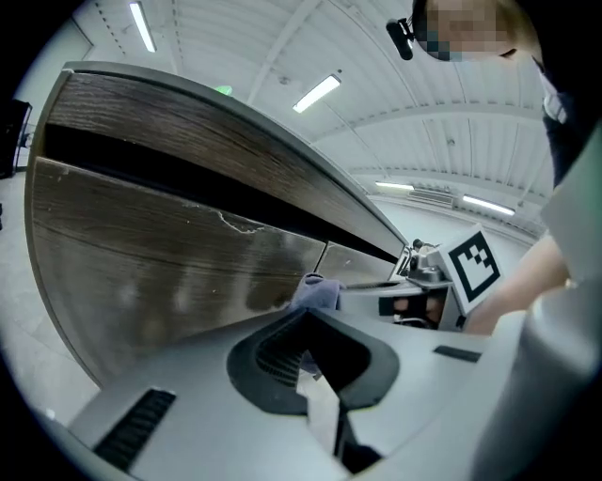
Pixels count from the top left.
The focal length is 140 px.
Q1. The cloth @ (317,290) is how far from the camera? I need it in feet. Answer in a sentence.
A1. Measured from the camera, the cloth @ (317,290) is 0.5 ft away.

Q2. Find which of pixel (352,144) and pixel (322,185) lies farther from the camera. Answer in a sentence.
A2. Looking at pixel (352,144) and pixel (322,185), the one further back is pixel (352,144).

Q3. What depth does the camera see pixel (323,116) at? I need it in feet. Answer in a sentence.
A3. The depth at pixel (323,116) is 8.0 ft.

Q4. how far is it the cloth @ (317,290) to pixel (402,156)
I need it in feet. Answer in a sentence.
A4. A string stretched from the cloth @ (317,290) to pixel (402,156) would measure 12.3 ft.

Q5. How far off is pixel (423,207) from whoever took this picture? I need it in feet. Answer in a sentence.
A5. From the look of it, pixel (423,207) is 10.7 ft from the camera.

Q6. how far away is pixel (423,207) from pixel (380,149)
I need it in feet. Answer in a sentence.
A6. Measured point to point, pixel (380,149) and pixel (423,207) are 6.8 ft apart.

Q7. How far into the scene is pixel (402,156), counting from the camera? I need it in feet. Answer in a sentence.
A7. The depth of pixel (402,156) is 8.3 ft.

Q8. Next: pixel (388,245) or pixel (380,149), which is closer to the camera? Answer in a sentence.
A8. Looking at pixel (388,245) and pixel (380,149), what sits nearer the lens is pixel (388,245).

